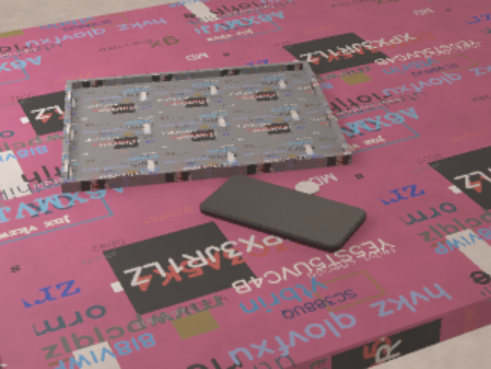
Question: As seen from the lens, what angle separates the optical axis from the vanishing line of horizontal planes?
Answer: 31 deg

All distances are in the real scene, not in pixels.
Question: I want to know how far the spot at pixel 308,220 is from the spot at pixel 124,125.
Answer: 0.278 m

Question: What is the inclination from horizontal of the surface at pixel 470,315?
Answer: 89 deg

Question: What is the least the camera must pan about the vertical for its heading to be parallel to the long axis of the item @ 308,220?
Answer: 58 deg

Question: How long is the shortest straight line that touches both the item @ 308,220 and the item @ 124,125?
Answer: 0.010 m

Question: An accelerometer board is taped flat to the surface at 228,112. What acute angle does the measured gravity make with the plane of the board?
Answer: 90 deg

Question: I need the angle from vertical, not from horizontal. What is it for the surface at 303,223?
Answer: 90 deg

